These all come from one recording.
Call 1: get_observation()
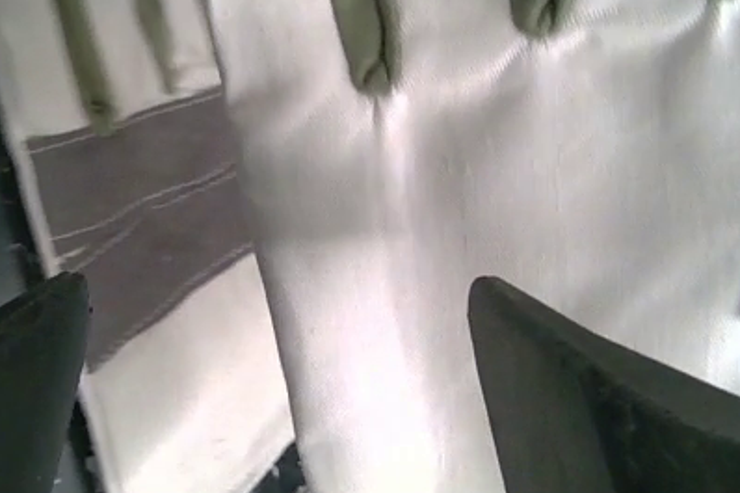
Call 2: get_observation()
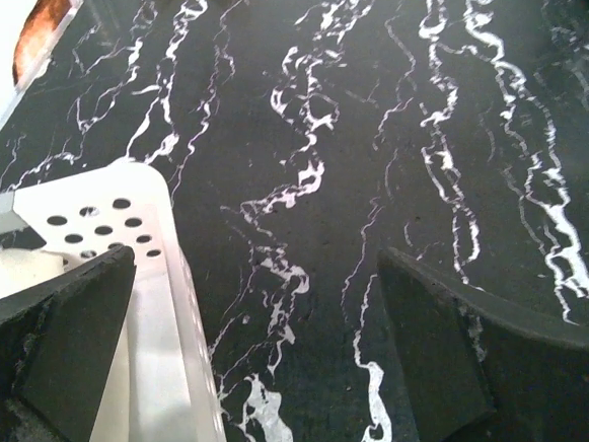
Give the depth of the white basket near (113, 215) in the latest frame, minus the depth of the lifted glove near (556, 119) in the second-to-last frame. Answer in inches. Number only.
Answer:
1.2
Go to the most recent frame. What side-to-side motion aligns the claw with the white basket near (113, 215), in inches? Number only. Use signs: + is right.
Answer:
-2.6
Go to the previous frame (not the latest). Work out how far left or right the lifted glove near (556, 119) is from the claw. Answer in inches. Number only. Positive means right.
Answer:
2.3
